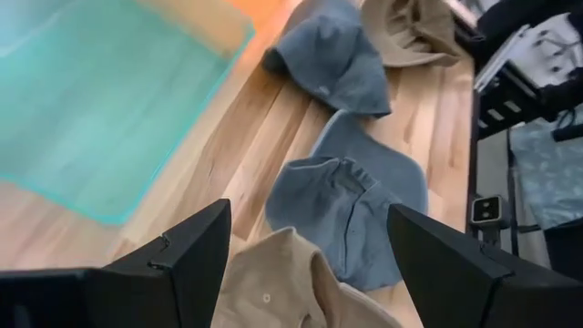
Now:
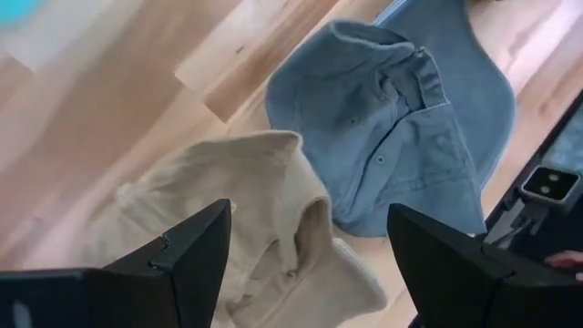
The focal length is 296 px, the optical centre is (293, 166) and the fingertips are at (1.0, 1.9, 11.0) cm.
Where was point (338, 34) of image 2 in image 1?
[291, 167]
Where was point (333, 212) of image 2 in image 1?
[335, 273]
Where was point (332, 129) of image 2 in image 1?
[313, 222]
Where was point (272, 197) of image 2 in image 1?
[291, 279]
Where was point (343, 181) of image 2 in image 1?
[333, 250]
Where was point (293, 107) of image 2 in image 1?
[284, 216]
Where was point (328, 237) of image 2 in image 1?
[334, 283]
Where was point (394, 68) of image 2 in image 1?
[336, 175]
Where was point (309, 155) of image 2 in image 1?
[301, 235]
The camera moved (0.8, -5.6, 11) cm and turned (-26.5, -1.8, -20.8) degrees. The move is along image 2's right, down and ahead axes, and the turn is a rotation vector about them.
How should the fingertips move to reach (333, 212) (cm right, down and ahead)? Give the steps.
In image 1: (335, 273)
Lens distortion: small
Without the rotation = (335, 273) rotated by (26.5, 1.8, 20.8) degrees = (327, 144)
Disparity in y = 144 - 212 = -68 px
Pixels from centre = 144 - 166 = -22 px
Depth = (focal length * move down - pixels from centre * move ahead) / disparity = (296 * (-5.6) - (-22) * 11) / (-68) = (-1657.6 - (-242)) / (-68) = -1415.6 / (-68) = 20.8 cm
Right of the camera = (x - centre x) * depth / focal length = (333 - 293) * 20.8 / 296 = 2.8 cm
Down from the camera = (y - centre y) * depth / focal length = (212 - 166) * 20.8 / 296 = 3.2 cm
Offset = (right, down, depth) - fingertips = (2.8, 3.2, 20.8) - (1.0, 1.9, 11.0) = (1.8, 1.3, 9.8) cm
Would closing now pinch that exact spot? no
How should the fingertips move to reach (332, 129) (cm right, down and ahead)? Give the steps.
In image 1: (313, 222)
Lens distortion: small
Without the rotation = (313, 222) rotated by (26.5, 1.8, 20.8) degrees = (326, 91)
Disparity in y = 91 - 129 = -38 px
Pixels from centre = 91 - 166 = -75 px
Depth = (focal length * move down - pixels from centre * move ahead) / disparity = (296 * (-5.6) - (-75) * 11) / (-38) = (-1657.6 - (-825)) / (-38) = -832.6 / (-38) = 21.9 cm
Right of the camera = (x - centre x) * depth / focal length = (332 - 293) * 21.9 / 296 = 2.9 cm
Down from the camera = (y - centre y) * depth / focal length = (129 - 166) * 21.9 / 296 = -2.7 cm
Offset = (right, down, depth) - fingertips = (2.9, -2.7, 21.9) - (1.0, 1.9, 11.0) = (1.9, -4.6, 10.9) cm
Would closing now pinch that exact spot? no
